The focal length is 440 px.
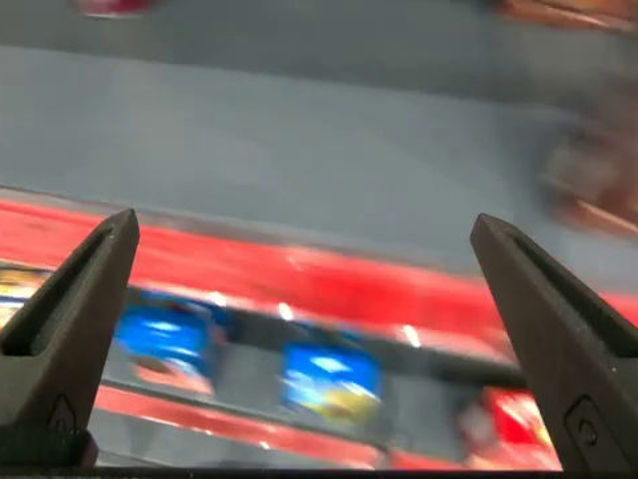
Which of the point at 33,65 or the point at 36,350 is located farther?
the point at 33,65

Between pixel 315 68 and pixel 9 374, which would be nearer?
pixel 9 374

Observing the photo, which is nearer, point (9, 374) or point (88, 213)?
point (9, 374)

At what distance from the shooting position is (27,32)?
330mm

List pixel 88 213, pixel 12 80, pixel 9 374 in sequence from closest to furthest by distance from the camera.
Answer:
pixel 9 374
pixel 88 213
pixel 12 80

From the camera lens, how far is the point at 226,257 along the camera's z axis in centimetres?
23.9

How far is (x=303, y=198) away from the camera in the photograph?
26.1 cm

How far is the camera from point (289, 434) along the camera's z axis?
52.8cm

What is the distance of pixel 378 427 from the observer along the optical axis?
0.545 metres

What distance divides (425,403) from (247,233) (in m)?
0.424

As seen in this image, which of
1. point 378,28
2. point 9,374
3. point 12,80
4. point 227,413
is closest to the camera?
point 9,374

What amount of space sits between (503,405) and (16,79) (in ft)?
1.726

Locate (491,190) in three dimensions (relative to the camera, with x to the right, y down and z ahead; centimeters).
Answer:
(10.5, -3.0, 27.8)

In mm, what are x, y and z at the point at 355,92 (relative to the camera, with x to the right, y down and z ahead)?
(26, -107, 321)

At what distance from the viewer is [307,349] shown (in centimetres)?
44.3

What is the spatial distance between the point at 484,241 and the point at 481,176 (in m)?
0.177

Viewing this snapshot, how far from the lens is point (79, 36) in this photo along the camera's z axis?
33.1 centimetres

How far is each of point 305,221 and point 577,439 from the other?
0.182 meters

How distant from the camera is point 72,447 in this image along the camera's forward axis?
5.9cm

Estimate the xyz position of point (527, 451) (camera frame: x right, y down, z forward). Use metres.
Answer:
(0.203, 0.209, 0.446)

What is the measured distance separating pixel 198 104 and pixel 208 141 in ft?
0.125

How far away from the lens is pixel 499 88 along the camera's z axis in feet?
1.106

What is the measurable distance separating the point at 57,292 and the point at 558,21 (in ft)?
1.433
